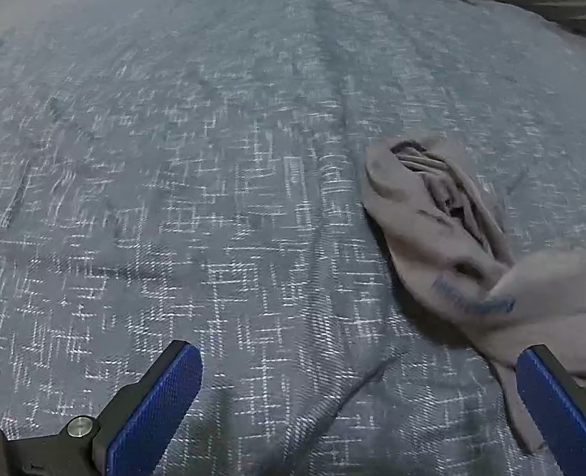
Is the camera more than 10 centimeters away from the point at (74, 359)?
yes
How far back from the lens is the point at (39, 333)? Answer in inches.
Around 5.8 inches.
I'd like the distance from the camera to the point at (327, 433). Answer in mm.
It's roughly 141 millimeters from the lens.
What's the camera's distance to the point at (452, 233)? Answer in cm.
Close to 18.0 centimeters.
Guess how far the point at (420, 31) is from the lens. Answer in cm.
I'd estimate 42.3 centimeters.
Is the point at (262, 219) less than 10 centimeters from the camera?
no
